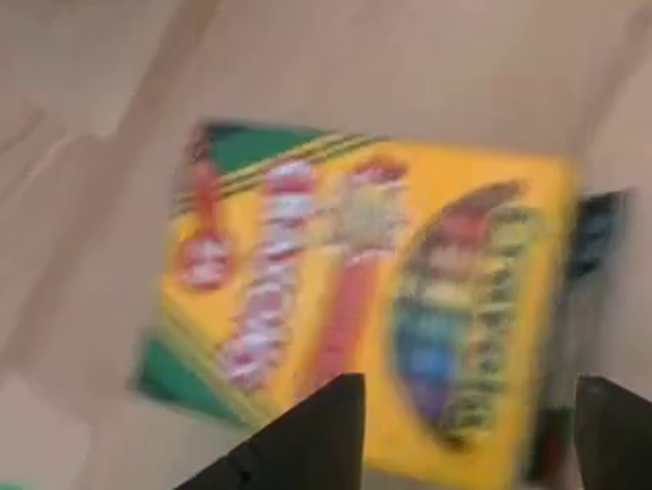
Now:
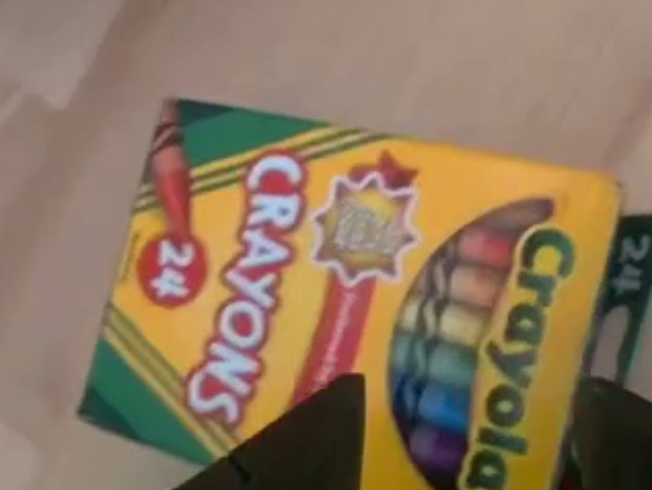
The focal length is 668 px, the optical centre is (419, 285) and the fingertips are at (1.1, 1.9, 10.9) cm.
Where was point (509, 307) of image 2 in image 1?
[486, 274]
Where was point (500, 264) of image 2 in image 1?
[476, 238]
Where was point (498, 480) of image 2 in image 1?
[483, 419]
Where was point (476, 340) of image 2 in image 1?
[458, 303]
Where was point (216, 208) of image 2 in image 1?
[242, 208]
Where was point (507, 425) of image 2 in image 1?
[490, 373]
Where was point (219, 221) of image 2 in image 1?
[244, 218]
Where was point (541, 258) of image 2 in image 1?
[509, 231]
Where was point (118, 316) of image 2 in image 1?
[163, 296]
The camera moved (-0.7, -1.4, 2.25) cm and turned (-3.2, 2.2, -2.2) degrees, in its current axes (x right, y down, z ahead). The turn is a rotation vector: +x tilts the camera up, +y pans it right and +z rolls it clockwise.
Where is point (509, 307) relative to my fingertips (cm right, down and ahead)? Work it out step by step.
Match in image 1: (486, 274)
Lens distortion: small
With the camera's turn undone = (486, 274) rotated by (3.2, -2.2, 2.2) degrees = (461, 239)
Shift in y = 239 - 307 = -68 px
Pixels from centre = 239 - 285 = -46 px
Depth = (focal length × move down - pixels from centre × move ahead) / shift = (668 × (-1.4) - (-46) × 2.25) / (-68) = (-935.2 - (-103.5)) / (-68) = -831.7 / (-68) = 12.2 cm
Right of the camera = (x - centre x) × depth / focal length = (509 - 419) × 12.2 / 668 = 1.6 cm
Down from the camera = (y - centre y) × depth / focal length = (307 - 285) × 12.2 / 668 = 0.4 cm
From the fingertips = (right, down, depth) - fingertips = (1.6, 0.4, 12.2) - (1.1, 1.9, 10.9) = (0.5, -1.5, 1.3) cm
If I closed now, would that point be between the fingertips? no
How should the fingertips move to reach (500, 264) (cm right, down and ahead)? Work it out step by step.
Match in image 1: (476, 238)
Lens distortion: small
With the camera's turn undone = (476, 238) rotated by (3.2, -2.2, 2.2) degrees = (453, 202)
Shift in y = 202 - 264 = -62 px
Pixels from centre = 202 - 285 = -83 px
Depth = (focal length × move down - pixels from centre × move ahead) / shift = (668 × (-1.4) - (-83) × 2.25) / (-62) = (-935.2 - (-186.75)) / (-62) = -748.45 / (-62) = 12.1 cm
Right of the camera = (x - centre x) × depth / focal length = (500 - 419) × 12.1 / 668 = 1.5 cm
Down from the camera = (y - centre y) × depth / focal length = (264 - 285) × 12.1 / 668 = -0.4 cm
From the fingertips = (right, down, depth) - fingertips = (1.5, -0.4, 12.1) - (1.1, 1.9, 10.9) = (0.4, -2.3, 1.2) cm
If I closed now, would that point be between the fingertips? no
